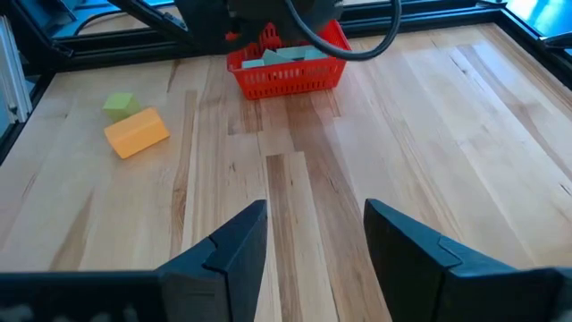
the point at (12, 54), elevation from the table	55 mm
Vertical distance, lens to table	263 mm
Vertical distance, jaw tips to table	165 mm
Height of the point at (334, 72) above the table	30 mm
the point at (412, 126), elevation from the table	0 mm
